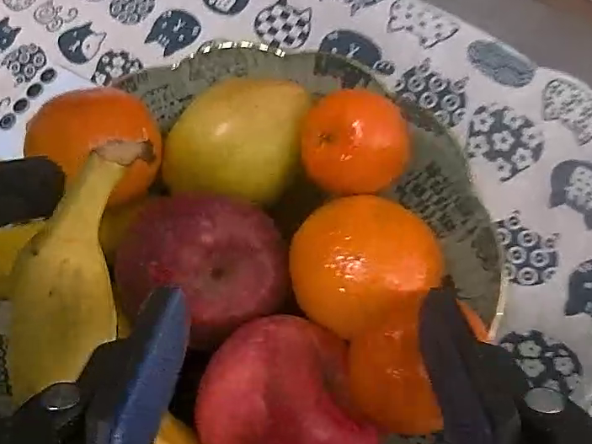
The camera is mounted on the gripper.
Suppose another picture is butted against this photo's right edge. Is the fruit bowl @ <437, 189> nearer that shared border than the opposite edge?
yes
Would panning the wrist camera slightly right bring the fruit bowl @ <437, 189> nearer the image centre?
yes
Which of the red apple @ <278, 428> or the smaller mandarin @ <353, 139> would a wiper moving downward from the image's top border reach sooner?
the smaller mandarin
